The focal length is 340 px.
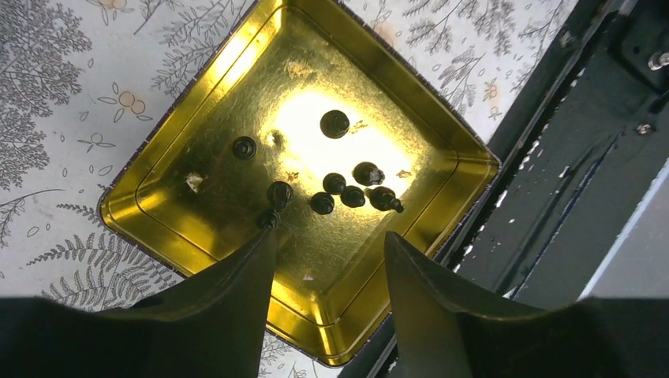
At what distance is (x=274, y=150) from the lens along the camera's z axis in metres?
0.232

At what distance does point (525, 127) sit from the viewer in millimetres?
270

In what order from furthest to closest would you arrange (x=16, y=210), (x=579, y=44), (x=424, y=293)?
(x=579, y=44), (x=16, y=210), (x=424, y=293)

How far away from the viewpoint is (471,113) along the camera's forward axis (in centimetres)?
25.9

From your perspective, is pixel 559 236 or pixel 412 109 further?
pixel 559 236

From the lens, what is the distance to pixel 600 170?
0.284 m

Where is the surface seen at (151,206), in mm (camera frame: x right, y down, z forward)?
(-121, 9, 221)

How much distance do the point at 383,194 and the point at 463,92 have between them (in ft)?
0.333

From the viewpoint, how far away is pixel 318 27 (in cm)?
22.6

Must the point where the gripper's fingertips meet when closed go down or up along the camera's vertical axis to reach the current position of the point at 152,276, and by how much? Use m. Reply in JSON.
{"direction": "down", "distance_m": 0.039}

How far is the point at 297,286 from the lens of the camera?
24.9cm

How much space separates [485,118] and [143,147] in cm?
23.5

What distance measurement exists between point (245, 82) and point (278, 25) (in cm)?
4.3

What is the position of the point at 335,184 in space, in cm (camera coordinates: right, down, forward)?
(-0.1, -0.5, 23.8)

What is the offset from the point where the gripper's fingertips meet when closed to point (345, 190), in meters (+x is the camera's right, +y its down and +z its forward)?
(0.009, -0.020, 0.091)

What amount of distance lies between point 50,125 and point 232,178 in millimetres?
115

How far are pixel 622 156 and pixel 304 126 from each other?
270mm

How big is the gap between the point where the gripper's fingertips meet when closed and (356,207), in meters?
0.101

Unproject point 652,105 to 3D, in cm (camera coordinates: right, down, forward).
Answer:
(26.7, -7.4, 28.4)

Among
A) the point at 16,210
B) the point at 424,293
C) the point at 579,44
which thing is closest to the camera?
the point at 424,293

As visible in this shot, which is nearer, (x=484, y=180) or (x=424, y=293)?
(x=424, y=293)

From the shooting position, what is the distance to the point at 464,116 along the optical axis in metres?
0.259

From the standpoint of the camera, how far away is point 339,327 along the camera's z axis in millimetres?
242

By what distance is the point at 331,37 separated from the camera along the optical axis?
0.228 m

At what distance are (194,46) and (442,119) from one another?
0.169 metres

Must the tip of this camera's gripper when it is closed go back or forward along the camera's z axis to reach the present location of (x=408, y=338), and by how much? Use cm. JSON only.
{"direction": "back", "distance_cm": 5.0}

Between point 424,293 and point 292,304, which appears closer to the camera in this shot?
point 424,293
